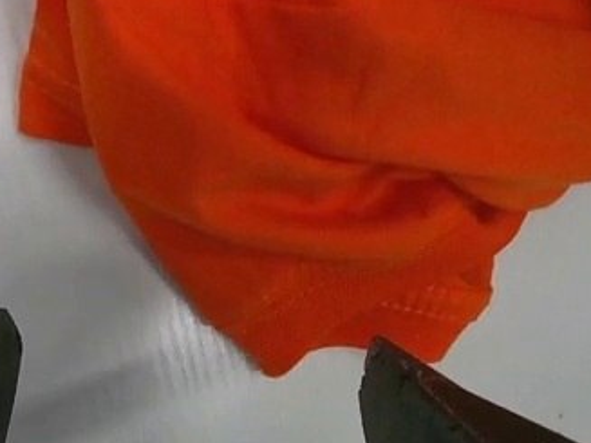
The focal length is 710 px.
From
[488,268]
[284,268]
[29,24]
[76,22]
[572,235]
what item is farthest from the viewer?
[572,235]

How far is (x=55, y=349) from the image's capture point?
0.173m

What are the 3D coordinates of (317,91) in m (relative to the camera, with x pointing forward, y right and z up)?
(0.156, 0.004, 0.028)

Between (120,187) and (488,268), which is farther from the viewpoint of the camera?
(488,268)

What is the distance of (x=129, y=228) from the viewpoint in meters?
0.181

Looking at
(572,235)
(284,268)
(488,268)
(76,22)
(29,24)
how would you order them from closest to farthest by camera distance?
(76,22)
(29,24)
(284,268)
(488,268)
(572,235)

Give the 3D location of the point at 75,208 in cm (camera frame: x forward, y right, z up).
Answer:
(17.3, -5.5, 0.3)

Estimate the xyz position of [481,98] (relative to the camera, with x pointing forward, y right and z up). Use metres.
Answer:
(0.172, 0.043, 0.028)

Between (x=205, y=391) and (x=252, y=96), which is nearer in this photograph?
(x=252, y=96)

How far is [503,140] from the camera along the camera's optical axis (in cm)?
18.1

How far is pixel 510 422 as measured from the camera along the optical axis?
0.329 ft

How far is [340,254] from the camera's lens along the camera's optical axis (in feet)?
0.589

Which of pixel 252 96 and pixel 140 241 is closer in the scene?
pixel 252 96

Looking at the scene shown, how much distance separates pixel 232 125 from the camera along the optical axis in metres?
0.152

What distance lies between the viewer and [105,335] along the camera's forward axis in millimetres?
180

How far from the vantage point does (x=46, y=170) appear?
0.169 metres

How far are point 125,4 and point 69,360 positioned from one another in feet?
0.293

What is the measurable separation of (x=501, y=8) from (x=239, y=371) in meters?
0.118

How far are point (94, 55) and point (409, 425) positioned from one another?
0.095 metres

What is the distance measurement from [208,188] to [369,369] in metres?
0.053

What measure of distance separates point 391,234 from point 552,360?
4.51 inches

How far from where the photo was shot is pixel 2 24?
0.162 m

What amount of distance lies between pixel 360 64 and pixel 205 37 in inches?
1.31
